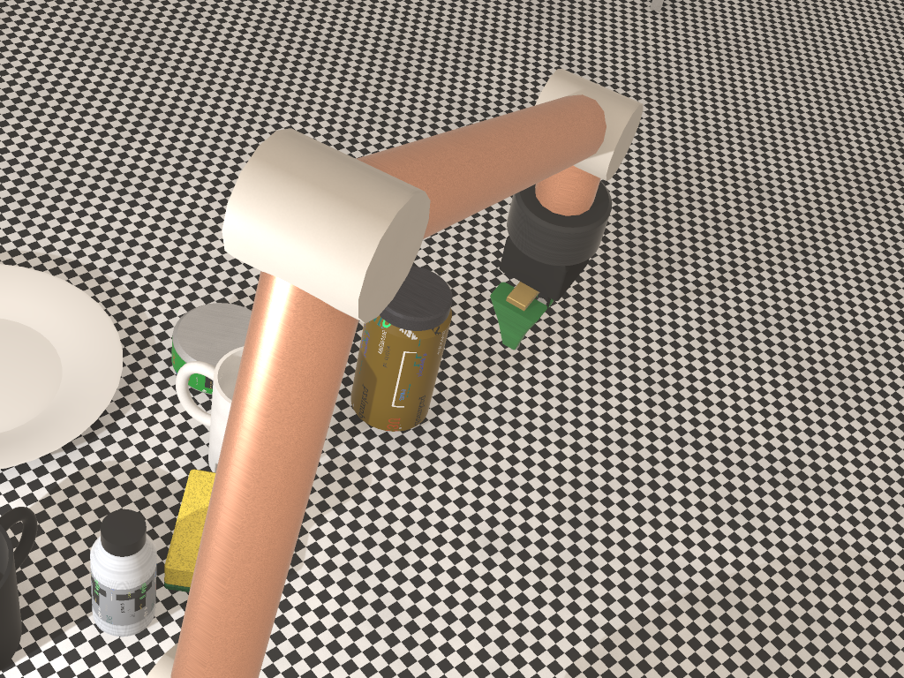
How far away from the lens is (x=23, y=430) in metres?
1.01

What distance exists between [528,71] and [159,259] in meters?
0.55

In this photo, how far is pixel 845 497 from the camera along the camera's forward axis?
1.13m

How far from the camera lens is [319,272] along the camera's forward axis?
0.50m

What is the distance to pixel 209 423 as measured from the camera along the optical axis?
1025 mm

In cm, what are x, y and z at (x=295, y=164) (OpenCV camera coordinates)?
(-6.2, -6.9, 49.9)

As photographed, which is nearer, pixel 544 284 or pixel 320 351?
pixel 320 351

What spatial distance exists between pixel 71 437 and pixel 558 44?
0.85 m

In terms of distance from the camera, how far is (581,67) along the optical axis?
1.55m

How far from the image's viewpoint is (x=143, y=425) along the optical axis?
104.4 cm

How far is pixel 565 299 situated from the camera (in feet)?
4.08

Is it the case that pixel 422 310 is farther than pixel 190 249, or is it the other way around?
pixel 190 249

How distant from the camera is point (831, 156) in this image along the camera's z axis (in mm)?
1507

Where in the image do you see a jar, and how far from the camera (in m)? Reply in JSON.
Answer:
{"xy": [403, 354], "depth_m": 1.012}

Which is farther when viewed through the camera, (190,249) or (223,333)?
(190,249)

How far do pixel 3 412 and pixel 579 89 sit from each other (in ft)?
1.73

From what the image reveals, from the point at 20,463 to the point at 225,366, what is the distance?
0.564 feet

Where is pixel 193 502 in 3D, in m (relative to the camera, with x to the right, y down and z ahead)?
(-0.197, 0.125, 0.963)
